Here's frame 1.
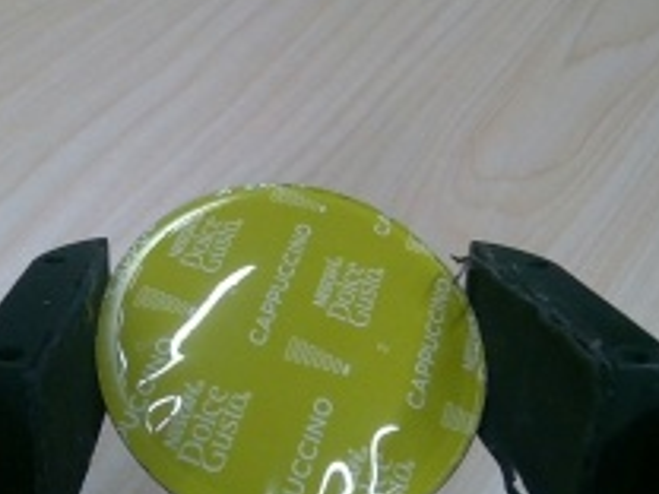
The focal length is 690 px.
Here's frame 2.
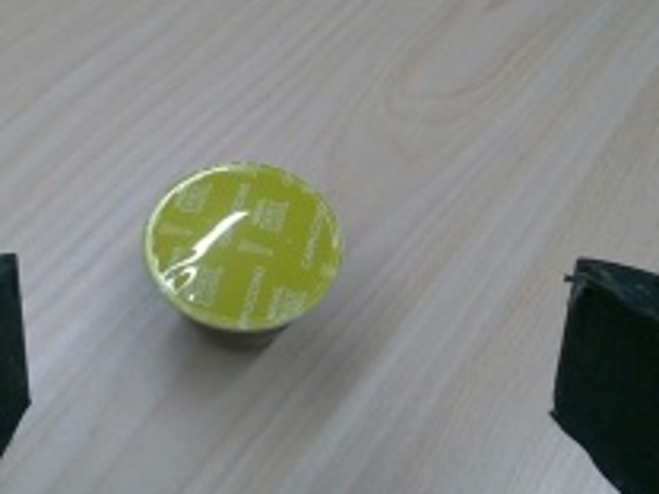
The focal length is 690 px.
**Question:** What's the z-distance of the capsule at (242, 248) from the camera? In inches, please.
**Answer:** 7.2

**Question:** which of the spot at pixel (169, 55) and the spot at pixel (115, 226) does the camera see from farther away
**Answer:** spot at pixel (169, 55)

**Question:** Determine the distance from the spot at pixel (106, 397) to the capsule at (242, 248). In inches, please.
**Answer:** 2.3

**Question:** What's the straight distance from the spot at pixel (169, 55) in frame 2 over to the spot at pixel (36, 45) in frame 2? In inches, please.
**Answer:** 2.1

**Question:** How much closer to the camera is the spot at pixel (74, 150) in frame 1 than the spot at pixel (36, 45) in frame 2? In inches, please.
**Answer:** 2.1

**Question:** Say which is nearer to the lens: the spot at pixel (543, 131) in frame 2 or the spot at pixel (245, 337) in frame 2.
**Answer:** spot at pixel (245, 337) in frame 2

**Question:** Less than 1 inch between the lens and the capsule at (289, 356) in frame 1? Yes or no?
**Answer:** no

